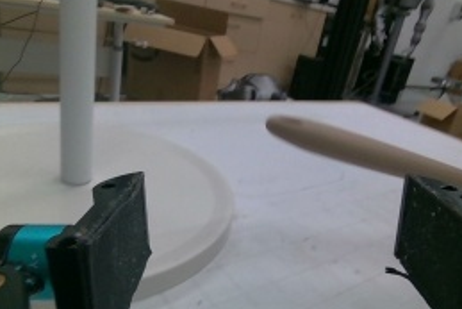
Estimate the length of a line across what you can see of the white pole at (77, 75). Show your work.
Physical size ~ 1.8 cm
Edges: (59, 75), (93, 75)
Apparent size = 93 - 59 = 34 px
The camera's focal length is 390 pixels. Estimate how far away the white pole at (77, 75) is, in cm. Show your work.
Distance = focal length * physical size / apparent size = 390 * 1.8 / 34 = 20.6 cm
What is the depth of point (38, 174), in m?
0.251
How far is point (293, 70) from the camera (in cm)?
346.7
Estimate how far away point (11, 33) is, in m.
2.059
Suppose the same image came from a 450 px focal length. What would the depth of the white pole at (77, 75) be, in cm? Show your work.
Distance = focal length * physical size / apparent size = 450 * 1.8 / 34 = 23.8 cm
